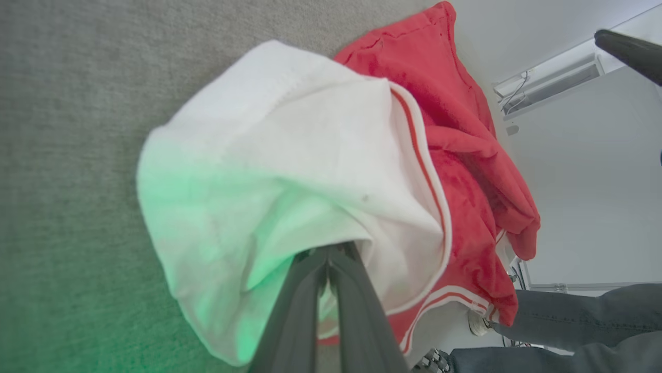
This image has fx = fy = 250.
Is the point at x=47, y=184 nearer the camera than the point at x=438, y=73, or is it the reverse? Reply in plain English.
The nearer to the camera, of the point at x=47, y=184 and the point at x=438, y=73, is the point at x=47, y=184.
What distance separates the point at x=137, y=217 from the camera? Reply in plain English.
The point at x=137, y=217 has a depth from the camera of 0.08 m.
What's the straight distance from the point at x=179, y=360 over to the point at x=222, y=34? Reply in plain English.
The actual distance between the point at x=179, y=360 and the point at x=222, y=34 is close to 0.13 m.
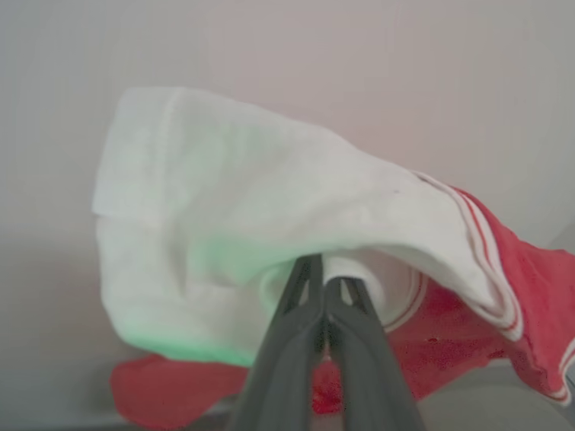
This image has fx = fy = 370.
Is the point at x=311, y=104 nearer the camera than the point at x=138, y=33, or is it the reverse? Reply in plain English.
The nearer to the camera, of the point at x=311, y=104 and the point at x=138, y=33, is the point at x=138, y=33.
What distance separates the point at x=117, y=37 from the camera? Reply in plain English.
The point at x=117, y=37 has a depth from the camera of 0.21 m.
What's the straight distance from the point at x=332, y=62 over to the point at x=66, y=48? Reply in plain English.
The actual distance between the point at x=332, y=62 and the point at x=66, y=48 is close to 0.15 m.
